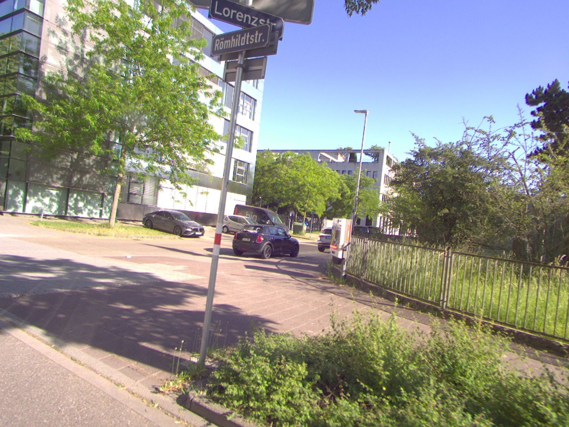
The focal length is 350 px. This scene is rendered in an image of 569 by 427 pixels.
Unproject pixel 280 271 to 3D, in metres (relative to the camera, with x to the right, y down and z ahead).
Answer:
(-0.12, 1.67, 10.46)

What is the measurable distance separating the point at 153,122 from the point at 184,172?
3410mm

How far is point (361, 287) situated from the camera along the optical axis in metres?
8.77

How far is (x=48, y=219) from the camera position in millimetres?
20056

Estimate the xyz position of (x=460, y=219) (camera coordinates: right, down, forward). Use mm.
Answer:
(7009, 227, 13916)

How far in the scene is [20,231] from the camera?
48.8ft

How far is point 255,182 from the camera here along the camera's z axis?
4915cm

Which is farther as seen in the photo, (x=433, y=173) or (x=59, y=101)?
(x=59, y=101)

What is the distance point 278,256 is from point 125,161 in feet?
32.0

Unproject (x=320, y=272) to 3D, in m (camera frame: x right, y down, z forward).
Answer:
(1.17, 1.86, 11.45)

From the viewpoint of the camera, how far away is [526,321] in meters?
5.74

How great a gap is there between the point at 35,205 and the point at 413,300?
25.6 meters

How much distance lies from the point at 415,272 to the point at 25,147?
22.2 meters

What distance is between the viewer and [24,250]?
995cm

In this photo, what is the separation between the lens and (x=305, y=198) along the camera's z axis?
37.0 m

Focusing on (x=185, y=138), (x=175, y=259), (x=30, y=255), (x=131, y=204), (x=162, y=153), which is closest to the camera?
(x=30, y=255)

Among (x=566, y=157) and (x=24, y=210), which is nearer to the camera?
(x=566, y=157)

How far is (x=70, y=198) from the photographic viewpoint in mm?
21614

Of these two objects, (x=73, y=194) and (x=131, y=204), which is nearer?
(x=73, y=194)

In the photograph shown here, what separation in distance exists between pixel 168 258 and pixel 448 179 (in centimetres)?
1039

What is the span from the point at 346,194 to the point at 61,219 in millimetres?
37647

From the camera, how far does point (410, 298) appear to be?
23.7 feet

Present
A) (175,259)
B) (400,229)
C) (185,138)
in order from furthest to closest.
(185,138) → (400,229) → (175,259)
